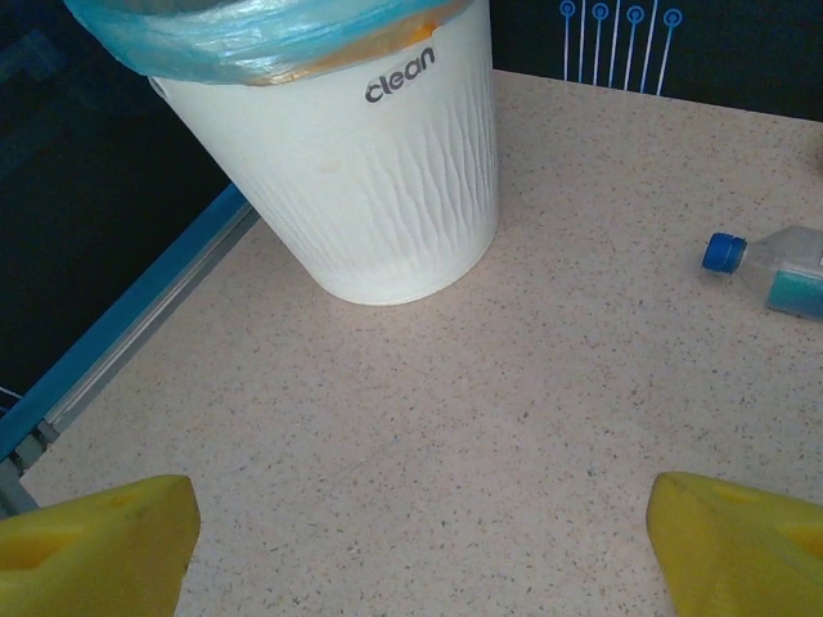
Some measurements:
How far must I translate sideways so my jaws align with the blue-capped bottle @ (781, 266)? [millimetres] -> 270 right
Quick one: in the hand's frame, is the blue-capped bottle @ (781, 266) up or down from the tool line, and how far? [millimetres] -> 60 down
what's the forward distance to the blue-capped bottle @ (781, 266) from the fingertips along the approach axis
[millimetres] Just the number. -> 280
